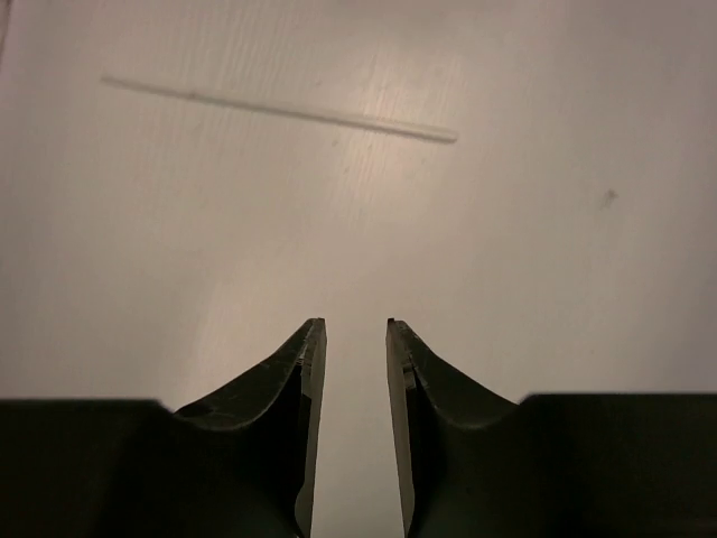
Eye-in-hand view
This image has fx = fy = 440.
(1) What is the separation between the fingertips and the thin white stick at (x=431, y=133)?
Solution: I estimate 21.8 cm.
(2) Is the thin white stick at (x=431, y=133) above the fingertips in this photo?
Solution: Yes.
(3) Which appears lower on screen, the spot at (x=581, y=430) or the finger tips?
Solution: In the image, the spot at (x=581, y=430) appears lower than the finger tips.
